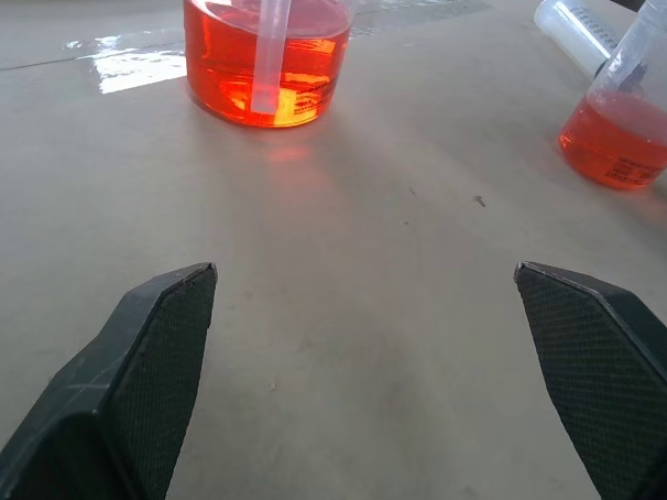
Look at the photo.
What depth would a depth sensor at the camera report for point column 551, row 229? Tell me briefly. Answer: Depth: 21 centimetres.
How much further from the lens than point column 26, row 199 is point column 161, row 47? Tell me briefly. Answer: Roughly 9 centimetres farther from the camera.
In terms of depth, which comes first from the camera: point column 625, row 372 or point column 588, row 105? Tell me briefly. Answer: Point column 625, row 372, I think.
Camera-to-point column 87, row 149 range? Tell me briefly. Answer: About 18 centimetres from the camera.
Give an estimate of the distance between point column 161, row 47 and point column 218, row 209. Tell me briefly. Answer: Approximately 14 centimetres.
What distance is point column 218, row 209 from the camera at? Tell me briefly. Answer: Close to 17 centimetres.
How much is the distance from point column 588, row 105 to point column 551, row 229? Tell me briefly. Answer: Estimated: 9 centimetres.
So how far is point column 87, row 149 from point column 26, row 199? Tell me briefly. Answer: Around 4 centimetres.
